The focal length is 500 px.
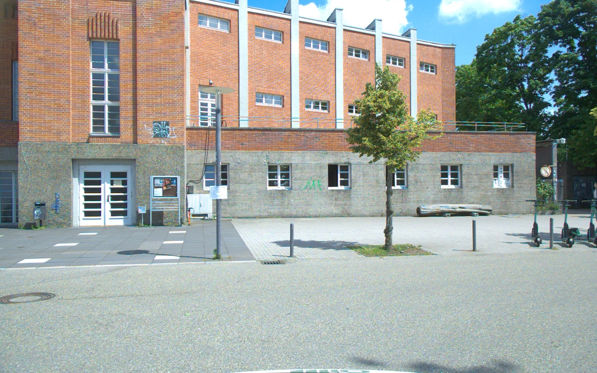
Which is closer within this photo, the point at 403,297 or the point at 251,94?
the point at 403,297

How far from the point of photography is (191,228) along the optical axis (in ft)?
61.4

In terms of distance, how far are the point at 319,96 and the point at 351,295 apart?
22.6 metres

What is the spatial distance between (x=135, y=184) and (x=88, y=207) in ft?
6.54

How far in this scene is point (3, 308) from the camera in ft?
21.7

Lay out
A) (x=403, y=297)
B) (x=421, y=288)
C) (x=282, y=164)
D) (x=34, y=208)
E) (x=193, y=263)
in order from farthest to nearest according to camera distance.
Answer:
(x=282, y=164) → (x=34, y=208) → (x=193, y=263) → (x=421, y=288) → (x=403, y=297)

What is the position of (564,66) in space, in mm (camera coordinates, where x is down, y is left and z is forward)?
(-8218, -19229, 36974)

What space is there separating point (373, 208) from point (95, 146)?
42.3 feet

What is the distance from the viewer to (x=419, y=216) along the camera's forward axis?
2470 centimetres

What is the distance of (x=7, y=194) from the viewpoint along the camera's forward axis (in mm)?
21356

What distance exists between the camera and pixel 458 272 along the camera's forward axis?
9611 mm

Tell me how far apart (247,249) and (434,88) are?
25.6 meters

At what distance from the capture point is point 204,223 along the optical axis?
2074cm

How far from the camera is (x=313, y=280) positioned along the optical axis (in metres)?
8.80

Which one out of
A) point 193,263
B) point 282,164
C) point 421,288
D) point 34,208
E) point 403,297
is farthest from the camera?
point 282,164

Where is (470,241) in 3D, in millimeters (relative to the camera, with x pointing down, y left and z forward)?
(1658, -4970, 14962)

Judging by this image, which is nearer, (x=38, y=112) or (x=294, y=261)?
(x=294, y=261)

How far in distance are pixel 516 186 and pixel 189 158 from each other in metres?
16.8

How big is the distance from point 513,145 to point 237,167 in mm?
14444

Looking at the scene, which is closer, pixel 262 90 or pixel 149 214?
pixel 149 214

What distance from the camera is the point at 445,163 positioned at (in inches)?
1006

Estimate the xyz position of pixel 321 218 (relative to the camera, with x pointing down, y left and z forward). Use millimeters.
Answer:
(1539, -865, 23274)

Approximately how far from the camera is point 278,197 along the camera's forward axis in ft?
78.0
